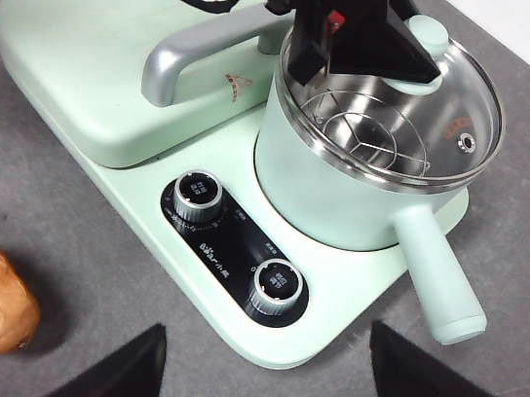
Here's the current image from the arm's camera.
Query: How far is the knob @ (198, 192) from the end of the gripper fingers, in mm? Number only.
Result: 196
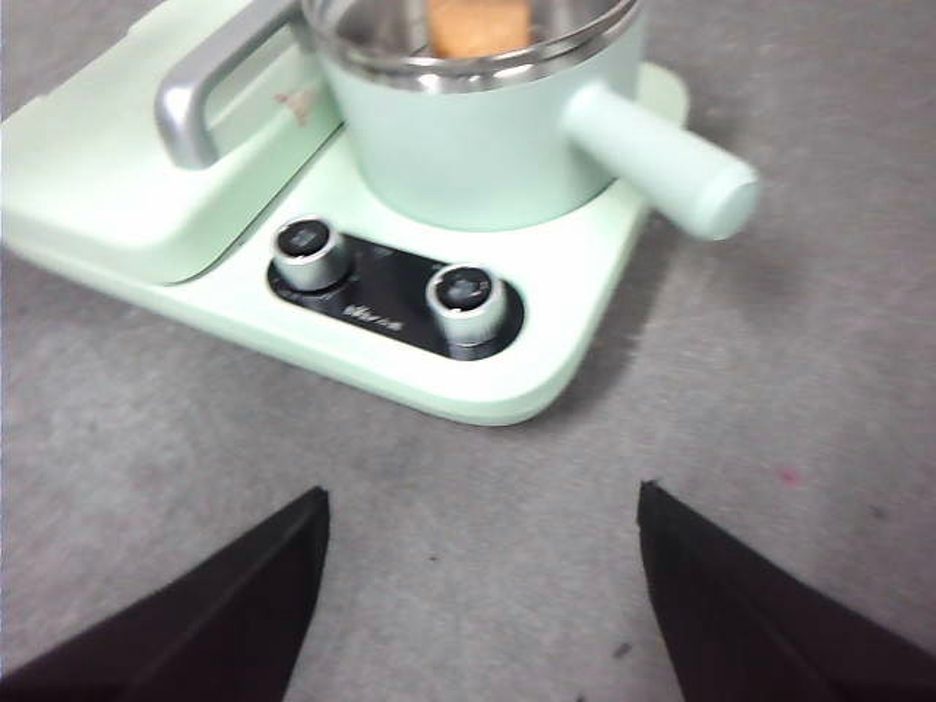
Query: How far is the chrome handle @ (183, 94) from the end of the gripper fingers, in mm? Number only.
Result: 278
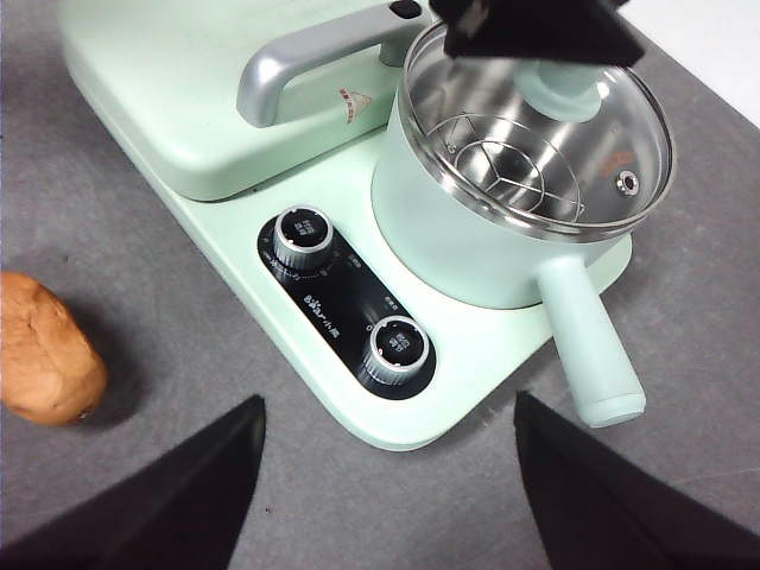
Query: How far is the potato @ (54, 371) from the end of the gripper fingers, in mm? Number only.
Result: 221
